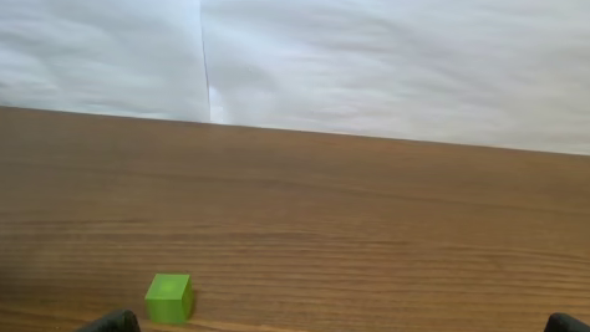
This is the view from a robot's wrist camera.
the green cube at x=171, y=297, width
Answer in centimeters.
3.3 cm

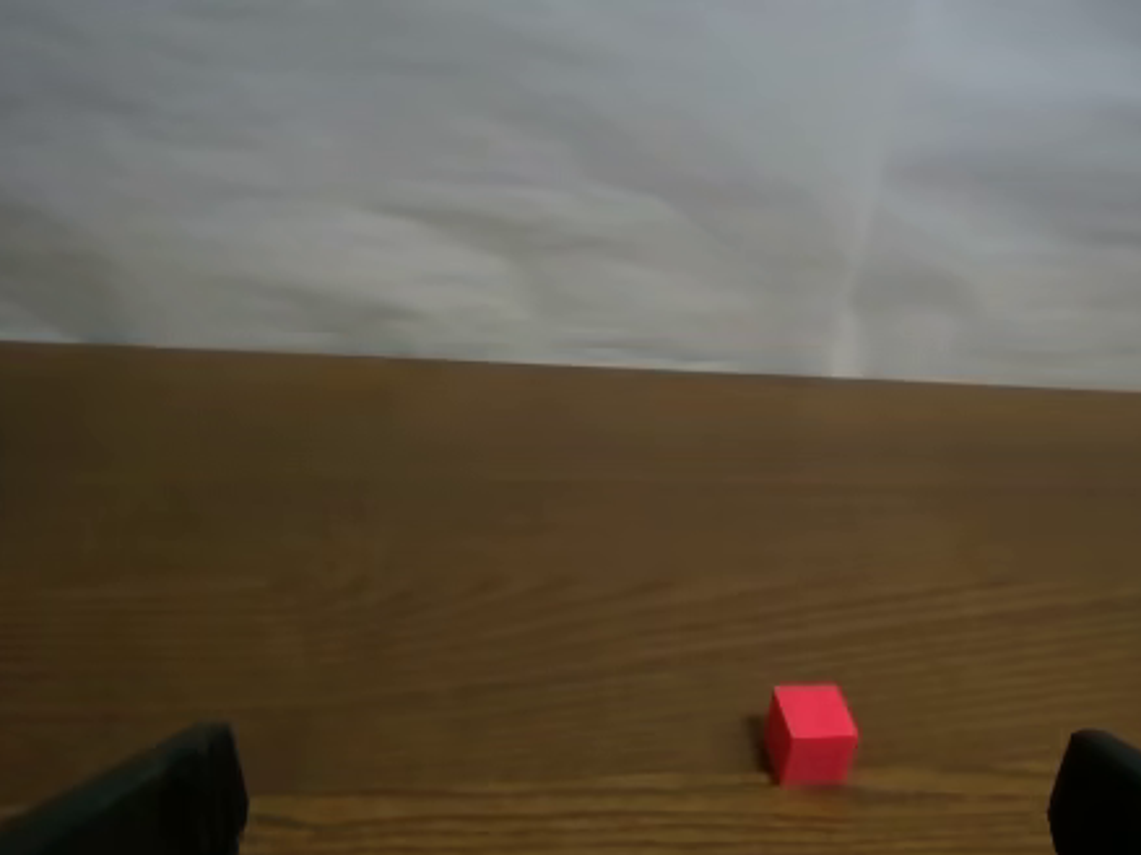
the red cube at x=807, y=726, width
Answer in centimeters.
3.3 cm

